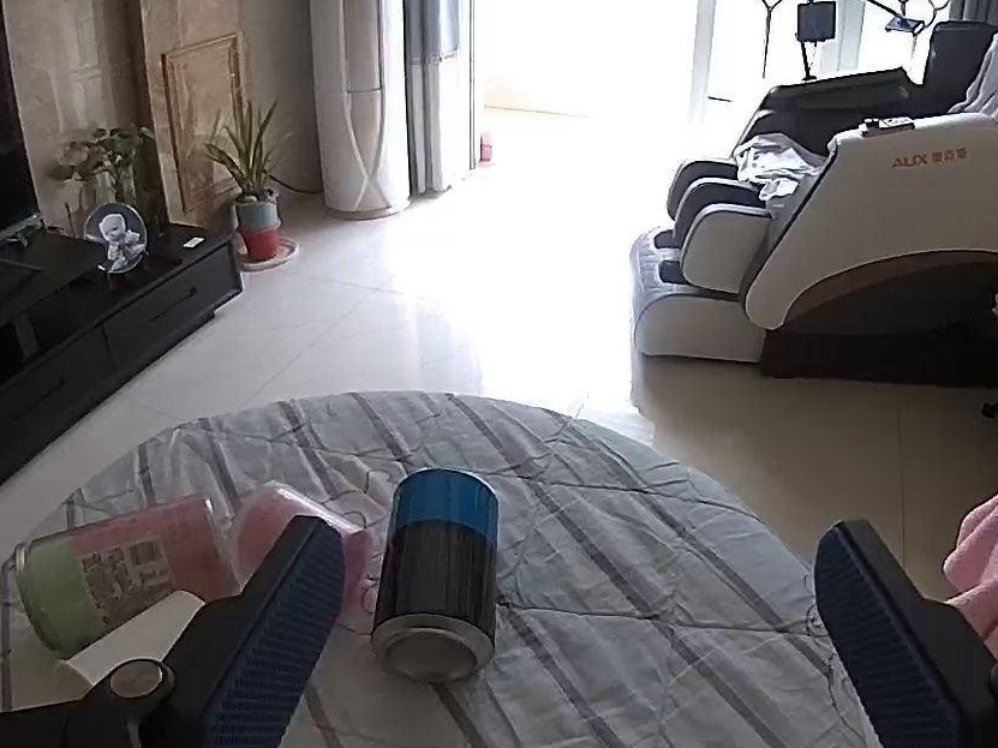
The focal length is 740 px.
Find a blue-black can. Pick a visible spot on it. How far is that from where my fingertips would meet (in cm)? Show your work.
Where the fingertips would meet: at (581, 542), depth ≈ 12.9 cm
Blue-black can: at (432, 634), depth ≈ 34.0 cm
Forward = object depth - fingertip depth = 34.0 - 12.9 = 21.1 cm
Right of the fingertips ≈ -7.1 cm
Down from the fingertips ≈ 10.9 cm
Total distance = √(forward² + right² + down²) = √(21.1² + (-7.1)² + 10.9²) = 24.8 cm
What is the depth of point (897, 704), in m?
0.08
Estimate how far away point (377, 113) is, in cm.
258.3
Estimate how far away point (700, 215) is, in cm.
176.6
